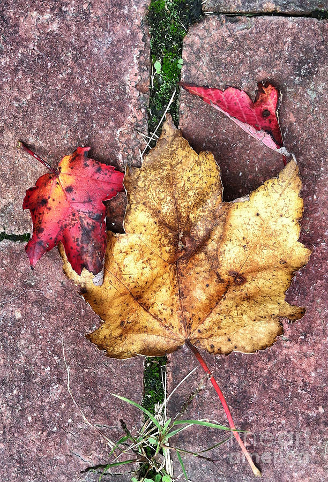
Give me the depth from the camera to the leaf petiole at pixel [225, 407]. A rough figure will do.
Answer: 0.28 meters.
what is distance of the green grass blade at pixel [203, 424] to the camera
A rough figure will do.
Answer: 0.29 meters.
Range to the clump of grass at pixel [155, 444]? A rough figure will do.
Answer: 0.31 meters.
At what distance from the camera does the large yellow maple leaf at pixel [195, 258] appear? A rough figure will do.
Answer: 0.27 meters.
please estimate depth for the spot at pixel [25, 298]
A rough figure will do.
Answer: 0.32 meters.
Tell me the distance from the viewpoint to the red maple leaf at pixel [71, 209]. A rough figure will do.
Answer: 0.28 meters.
